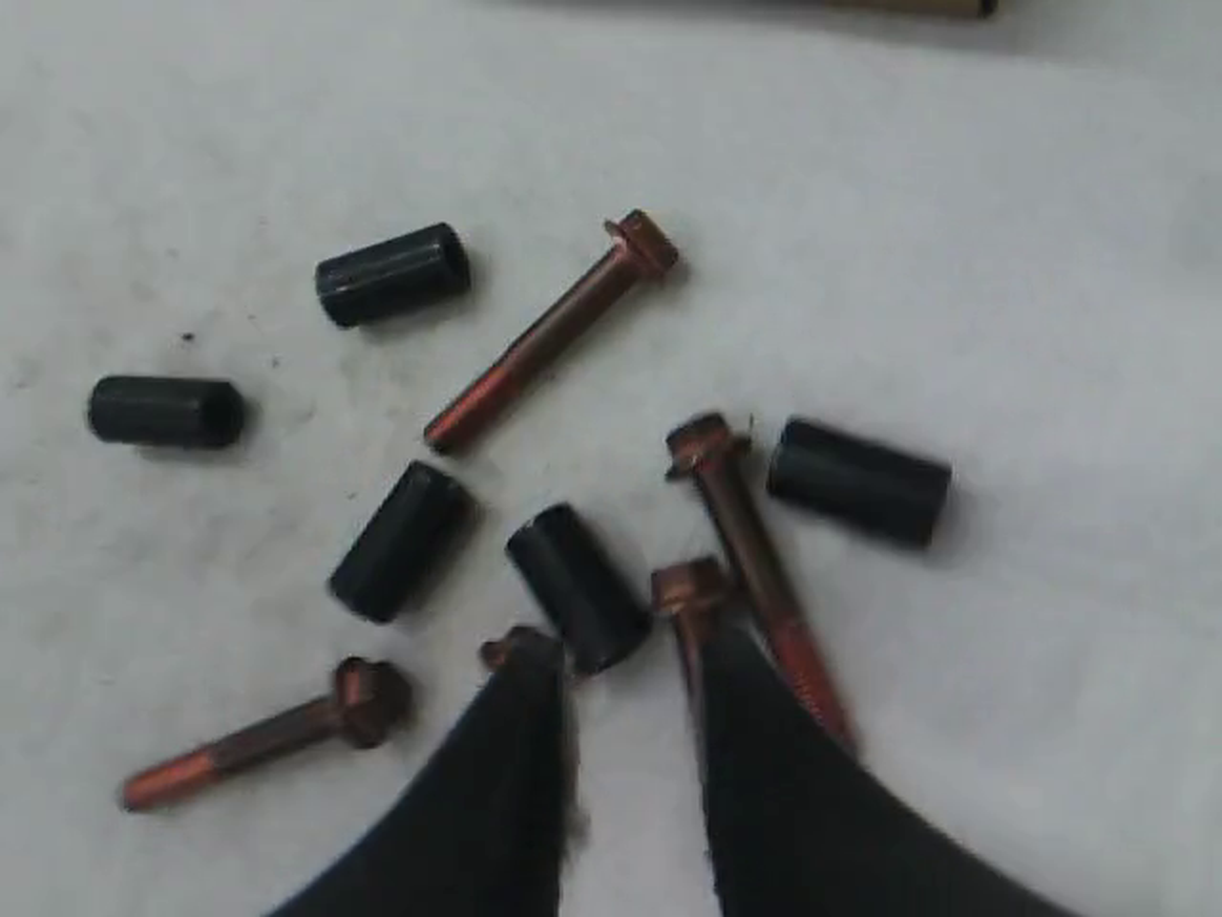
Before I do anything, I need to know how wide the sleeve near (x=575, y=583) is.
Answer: 0.7 inches
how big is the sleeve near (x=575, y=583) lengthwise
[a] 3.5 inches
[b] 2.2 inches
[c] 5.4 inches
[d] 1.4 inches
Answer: [d] 1.4 inches
